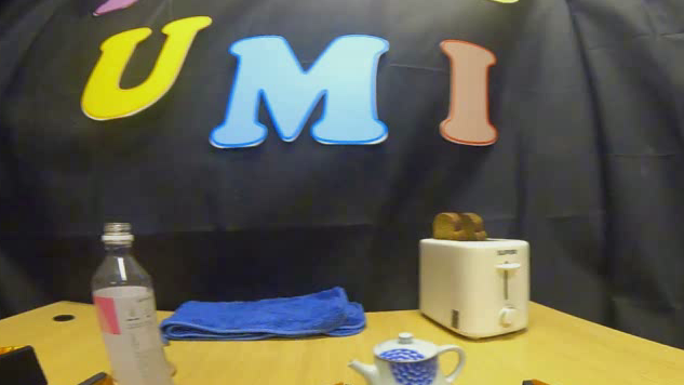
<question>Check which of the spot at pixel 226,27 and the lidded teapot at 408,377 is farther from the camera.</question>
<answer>I'd go with the spot at pixel 226,27.</answer>
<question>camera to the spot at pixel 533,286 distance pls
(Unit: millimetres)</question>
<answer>Roughly 709 millimetres from the viewpoint.</answer>
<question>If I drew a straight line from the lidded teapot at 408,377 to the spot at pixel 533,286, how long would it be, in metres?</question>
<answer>Best guess: 0.610 metres.</answer>
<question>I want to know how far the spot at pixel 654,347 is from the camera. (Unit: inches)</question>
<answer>It's about 11.3 inches away.</answer>
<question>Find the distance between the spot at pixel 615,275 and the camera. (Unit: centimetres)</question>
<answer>That's 60.5 centimetres.</answer>
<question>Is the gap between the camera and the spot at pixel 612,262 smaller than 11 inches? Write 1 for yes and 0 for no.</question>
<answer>0</answer>
